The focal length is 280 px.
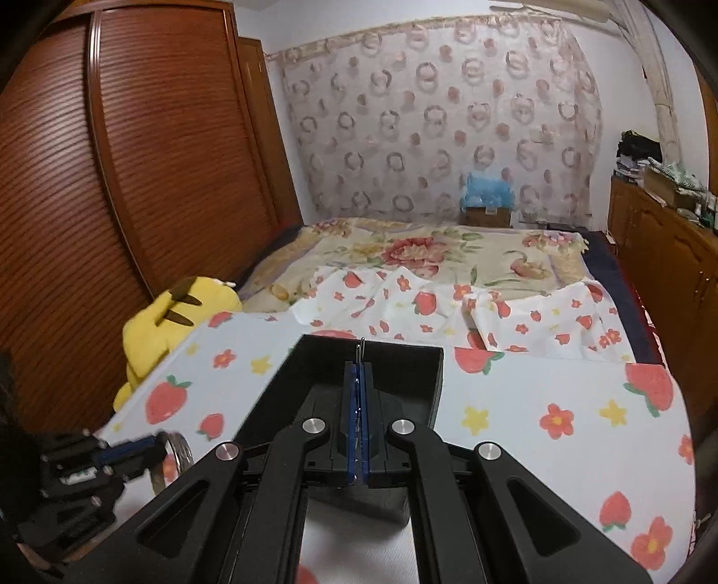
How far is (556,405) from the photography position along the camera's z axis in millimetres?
188

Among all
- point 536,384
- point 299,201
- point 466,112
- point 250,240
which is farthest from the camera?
point 299,201

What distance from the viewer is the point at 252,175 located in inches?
43.58

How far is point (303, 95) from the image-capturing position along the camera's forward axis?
1.68 m

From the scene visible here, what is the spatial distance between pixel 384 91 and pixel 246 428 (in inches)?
81.23

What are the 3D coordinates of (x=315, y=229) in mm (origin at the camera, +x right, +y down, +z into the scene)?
(-212, -373, 1351)

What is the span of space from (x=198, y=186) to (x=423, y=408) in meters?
1.06

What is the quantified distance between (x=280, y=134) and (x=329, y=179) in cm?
57.6

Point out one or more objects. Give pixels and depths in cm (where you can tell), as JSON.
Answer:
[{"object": "black box", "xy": [431, 395]}, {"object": "bed", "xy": [426, 252], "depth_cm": 107.7}]

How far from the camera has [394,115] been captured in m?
1.59

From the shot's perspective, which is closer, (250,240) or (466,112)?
(250,240)

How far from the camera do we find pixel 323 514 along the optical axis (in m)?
0.16

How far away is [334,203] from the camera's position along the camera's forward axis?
7.194ft

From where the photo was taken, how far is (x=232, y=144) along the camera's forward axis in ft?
3.15

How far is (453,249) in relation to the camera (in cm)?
105.2

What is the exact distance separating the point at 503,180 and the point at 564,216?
1.684 feet

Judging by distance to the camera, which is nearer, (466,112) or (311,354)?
(311,354)

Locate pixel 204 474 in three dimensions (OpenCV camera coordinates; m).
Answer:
(-0.041, 0.045, 0.054)
